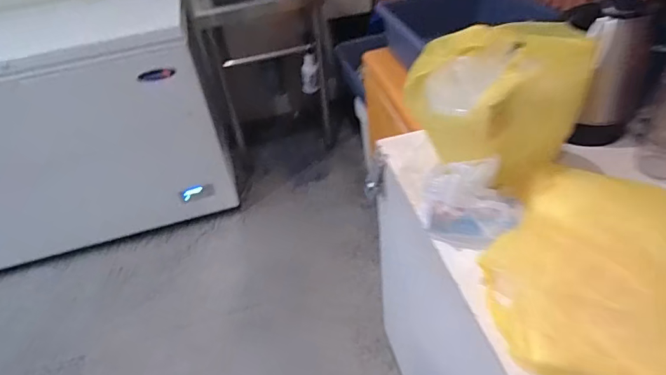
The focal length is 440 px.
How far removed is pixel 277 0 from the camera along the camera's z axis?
1.711 m

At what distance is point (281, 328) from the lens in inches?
58.72

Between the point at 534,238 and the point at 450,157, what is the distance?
0.548 feet

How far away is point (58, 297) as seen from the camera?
5.477 feet

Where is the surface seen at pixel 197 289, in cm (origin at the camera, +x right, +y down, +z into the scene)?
(-49.6, 37.5, 162.4)

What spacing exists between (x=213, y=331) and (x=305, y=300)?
12.97 inches

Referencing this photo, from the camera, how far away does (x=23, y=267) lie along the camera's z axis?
5.796 ft

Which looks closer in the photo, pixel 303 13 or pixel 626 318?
pixel 626 318

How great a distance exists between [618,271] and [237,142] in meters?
1.684

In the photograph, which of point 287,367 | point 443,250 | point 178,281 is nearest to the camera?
point 443,250

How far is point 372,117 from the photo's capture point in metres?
1.449

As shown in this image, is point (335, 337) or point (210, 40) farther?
point (210, 40)

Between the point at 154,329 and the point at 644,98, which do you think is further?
the point at 154,329

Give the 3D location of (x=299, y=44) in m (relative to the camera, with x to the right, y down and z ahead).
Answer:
(-0.136, -0.584, 1.802)

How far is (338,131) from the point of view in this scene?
7.227 ft

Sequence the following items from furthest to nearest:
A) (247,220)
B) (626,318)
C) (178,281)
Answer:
(247,220) → (178,281) → (626,318)

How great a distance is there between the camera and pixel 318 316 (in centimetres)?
148.9

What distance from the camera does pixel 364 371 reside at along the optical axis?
1347 millimetres

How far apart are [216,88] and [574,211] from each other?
1570 millimetres

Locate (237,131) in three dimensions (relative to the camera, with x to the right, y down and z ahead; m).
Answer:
(-0.431, -0.253, 1.989)

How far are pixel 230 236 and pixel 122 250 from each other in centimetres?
45.3

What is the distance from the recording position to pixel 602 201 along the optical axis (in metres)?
0.608

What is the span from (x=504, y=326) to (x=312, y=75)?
146.1cm
